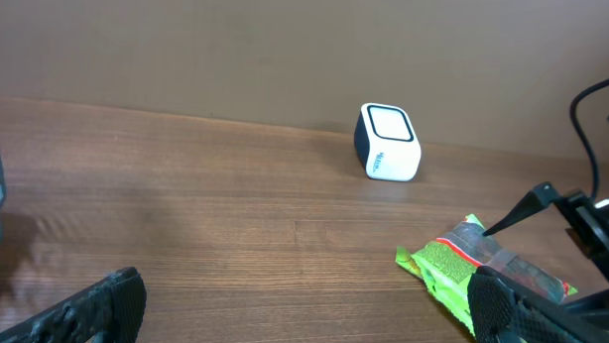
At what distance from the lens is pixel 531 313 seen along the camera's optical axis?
68mm

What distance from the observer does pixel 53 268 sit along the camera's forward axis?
28.5cm

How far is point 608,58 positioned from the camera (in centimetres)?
64.8

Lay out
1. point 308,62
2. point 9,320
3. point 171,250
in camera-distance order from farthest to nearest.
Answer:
point 308,62, point 171,250, point 9,320

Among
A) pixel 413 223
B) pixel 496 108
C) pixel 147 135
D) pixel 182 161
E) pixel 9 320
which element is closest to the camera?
pixel 9 320

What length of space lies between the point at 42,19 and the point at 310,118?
457 millimetres

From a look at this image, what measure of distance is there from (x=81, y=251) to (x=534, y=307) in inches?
13.98

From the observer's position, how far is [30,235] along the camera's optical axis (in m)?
0.310

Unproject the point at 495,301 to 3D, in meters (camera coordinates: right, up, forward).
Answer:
(0.049, -0.034, 0.081)

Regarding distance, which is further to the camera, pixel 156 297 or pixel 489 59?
pixel 489 59

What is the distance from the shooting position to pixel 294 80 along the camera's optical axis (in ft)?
1.950

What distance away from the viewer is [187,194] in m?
0.405

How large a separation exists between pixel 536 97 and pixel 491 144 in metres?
0.129

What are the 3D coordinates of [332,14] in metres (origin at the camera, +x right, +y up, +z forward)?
(0.048, 0.265, 0.539)

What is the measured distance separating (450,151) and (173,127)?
0.555 m

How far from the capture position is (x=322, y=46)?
0.566 metres

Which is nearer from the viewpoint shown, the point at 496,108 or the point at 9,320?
the point at 9,320

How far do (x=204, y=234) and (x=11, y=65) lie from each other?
1.536 feet

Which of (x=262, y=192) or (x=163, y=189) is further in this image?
(x=262, y=192)

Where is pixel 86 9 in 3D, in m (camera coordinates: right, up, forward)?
(-0.334, 0.249, 0.493)

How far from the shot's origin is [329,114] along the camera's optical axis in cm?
64.0

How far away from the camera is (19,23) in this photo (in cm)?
49.3

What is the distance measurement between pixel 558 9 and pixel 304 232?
0.631m
